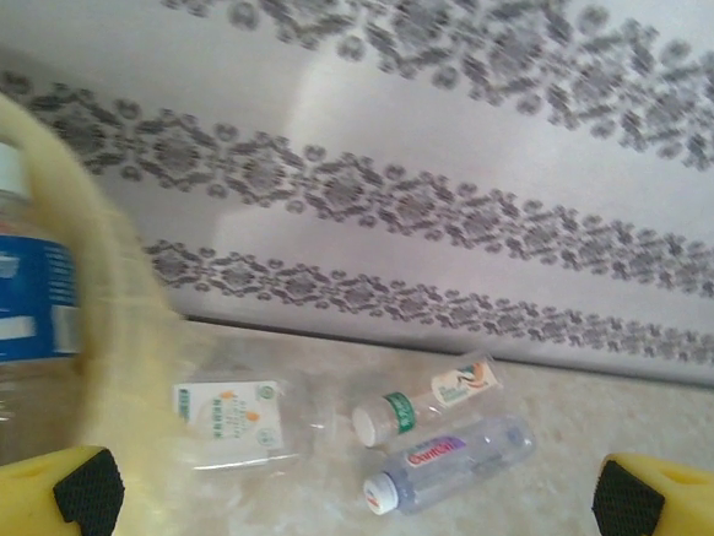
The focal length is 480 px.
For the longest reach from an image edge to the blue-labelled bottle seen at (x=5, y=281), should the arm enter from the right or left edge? Right
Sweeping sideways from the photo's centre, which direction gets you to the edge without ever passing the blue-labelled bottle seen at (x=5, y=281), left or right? Right
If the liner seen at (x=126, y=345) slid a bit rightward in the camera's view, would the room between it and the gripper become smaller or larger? Smaller
